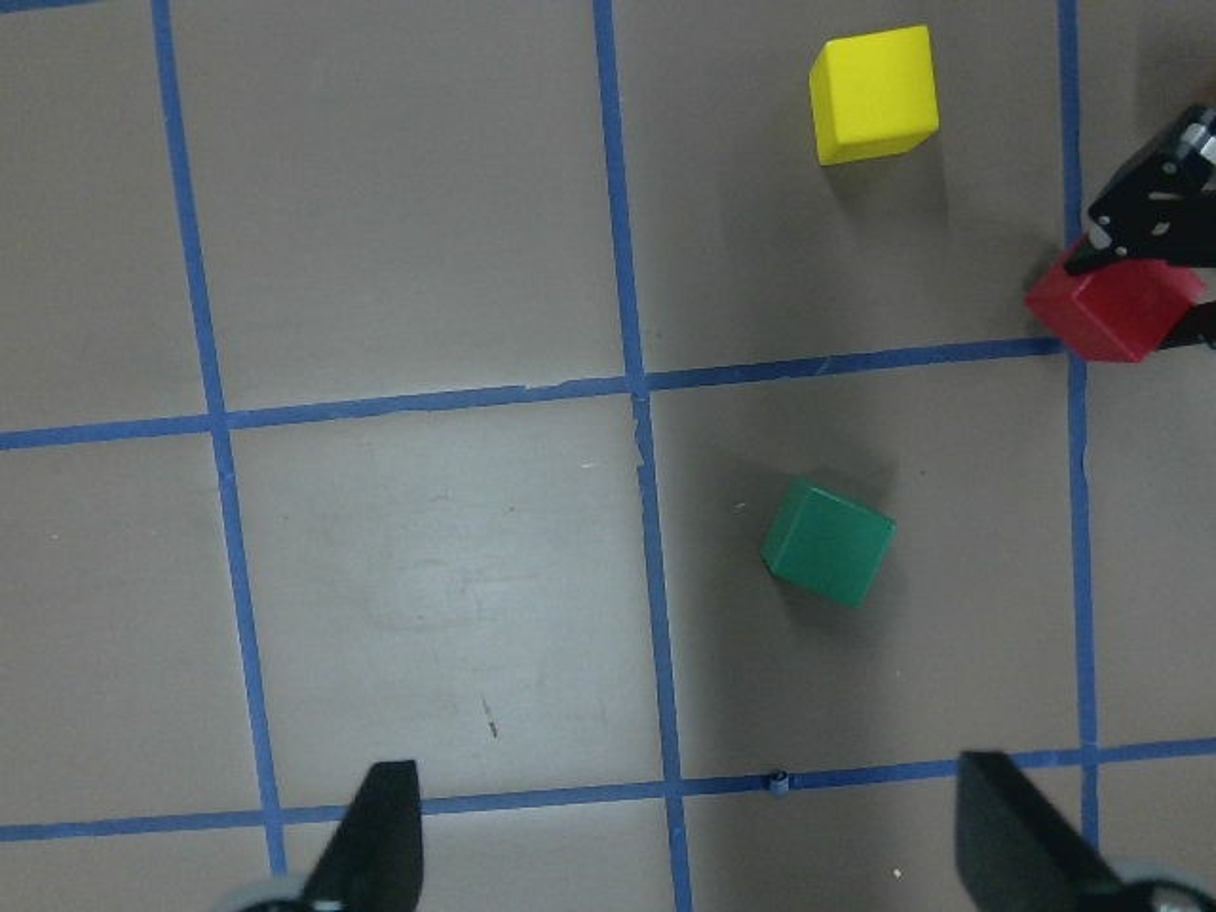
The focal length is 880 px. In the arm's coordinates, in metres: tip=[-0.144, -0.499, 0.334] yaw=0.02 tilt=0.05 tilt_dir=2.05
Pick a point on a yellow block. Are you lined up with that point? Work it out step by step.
Yellow block: pixel (871, 80)
Spot straight below the gripper: (654, 521)
Offset right in the picture ≈ 0.107 m
Offset up in the picture ≈ 0.219 m
Picture right, in the arm's axes = (cos(yaw), sin(yaw)) = (cos(0.02), sin(0.02)) = (1.000, 0.020)
Picture up, in the arm's axes = (-sin(yaw), cos(yaw)) = (-0.020, 1.000)
Move = offset right × picture right + offset up × picture up = 0.107 × (1.000, 0.020) + 0.219 × (-0.020, 1.000) = (0.103, 0.221) m
Target = tip + move = (-0.144, -0.499) + (0.103, 0.221) = (-0.041, -0.278) m
Length of the move = √(0.103² + 0.221²) = 0.244 m
Lined up (within 0.02 m)? 0.244 ≥ 0.02, so no
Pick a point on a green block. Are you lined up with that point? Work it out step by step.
Green block: pixel (825, 546)
Spot straight below the gripper: (654, 521)
Offset right in the picture ≈ 0.086 m
Offset up in the picture ≈ -0.008 m
Picture right, in the arm's axes = (cos(yaw), sin(yaw)) = (cos(0.02), sin(0.02)) = (1.000, 0.020)
Picture up, in the arm's axes = (-sin(yaw), cos(yaw)) = (-0.020, 1.000)
Move = offset right × picture right + offset up × picture up = 0.086 × (1.000, 0.020) + (-0.008) × (-0.020, 1.000) = (0.086, -0.006) m
Target = tip + move = (-0.144, -0.499) + (0.086, -0.006) = (-0.058, -0.505) m
Length of the move = √(0.086² + (-0.006)²) = 0.086 m
Lined up (within 0.02 m)? 0.086 ≥ 0.02, so no
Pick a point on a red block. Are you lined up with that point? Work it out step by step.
Red block: pixel (1116, 312)
Spot straight below the gripper: (654, 521)
Offset right in the picture ≈ 0.227 m
Offset up in the picture ≈ 0.105 m
Picture right, in the arm's axes = (cos(yaw), sin(yaw)) = (cos(0.02), sin(0.02)) = (1.000, 0.020)
Picture up, in the arm's axes = (-sin(yaw), cos(yaw)) = (-0.020, 1.000)
Move = offset right × picture right + offset up × picture up = 0.227 × (1.000, 0.020) + 0.105 × (-0.020, 1.000) = (0.225, 0.110) m
Target = tip + move = (-0.144, -0.499) + (0.225, 0.110) = (0.081, -0.389) m
Length of the move = √(0.225² + 0.110²) = 0.250 m
Lined up (within 0.02 m)? 0.250 ≥ 0.02, so no
